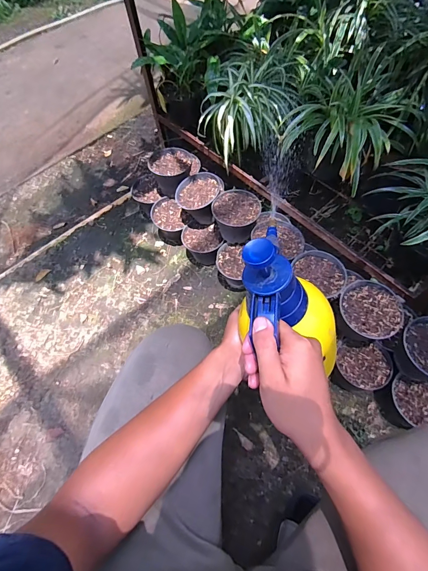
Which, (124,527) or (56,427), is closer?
(124,527)

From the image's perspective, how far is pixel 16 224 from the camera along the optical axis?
43.17 inches

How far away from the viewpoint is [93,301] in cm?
93.5

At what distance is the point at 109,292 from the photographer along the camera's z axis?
0.939 metres

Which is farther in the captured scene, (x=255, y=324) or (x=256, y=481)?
(x=256, y=481)

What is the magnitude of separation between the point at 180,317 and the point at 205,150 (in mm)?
531

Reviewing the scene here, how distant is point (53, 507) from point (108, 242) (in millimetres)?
785

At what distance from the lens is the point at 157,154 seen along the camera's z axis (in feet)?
3.018

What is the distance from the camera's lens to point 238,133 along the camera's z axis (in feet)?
2.805

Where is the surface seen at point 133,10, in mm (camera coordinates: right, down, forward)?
(-206, -705, 771)

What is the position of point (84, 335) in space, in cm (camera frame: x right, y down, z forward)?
(-35.0, 13.2, 88.8)

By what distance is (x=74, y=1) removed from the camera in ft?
6.125

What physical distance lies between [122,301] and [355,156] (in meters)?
0.712

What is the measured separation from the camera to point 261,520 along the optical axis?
0.659 metres

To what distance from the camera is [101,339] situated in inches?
34.51

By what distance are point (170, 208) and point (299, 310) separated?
679mm

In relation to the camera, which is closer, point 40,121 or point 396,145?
point 396,145

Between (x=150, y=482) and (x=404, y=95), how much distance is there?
36.87 inches

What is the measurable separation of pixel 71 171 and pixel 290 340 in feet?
3.938

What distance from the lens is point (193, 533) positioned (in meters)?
0.414

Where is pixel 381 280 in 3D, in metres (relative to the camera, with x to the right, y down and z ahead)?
(0.408, -0.013, 0.750)

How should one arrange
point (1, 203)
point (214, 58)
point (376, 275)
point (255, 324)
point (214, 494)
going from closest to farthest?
1. point (255, 324)
2. point (214, 494)
3. point (376, 275)
4. point (214, 58)
5. point (1, 203)

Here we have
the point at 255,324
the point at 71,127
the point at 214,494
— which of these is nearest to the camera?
the point at 255,324
